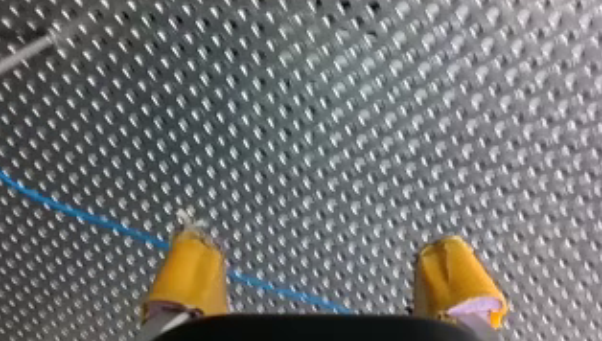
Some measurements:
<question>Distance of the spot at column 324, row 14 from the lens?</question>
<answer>In this image, the depth of the spot at column 324, row 14 is roughly 39.4cm.</answer>
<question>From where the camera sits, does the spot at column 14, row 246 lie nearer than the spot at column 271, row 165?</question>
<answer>no</answer>
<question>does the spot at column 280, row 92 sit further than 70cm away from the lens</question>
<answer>no</answer>
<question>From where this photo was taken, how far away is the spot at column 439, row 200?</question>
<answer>The range from the camera to the spot at column 439, row 200 is 44.5cm.</answer>
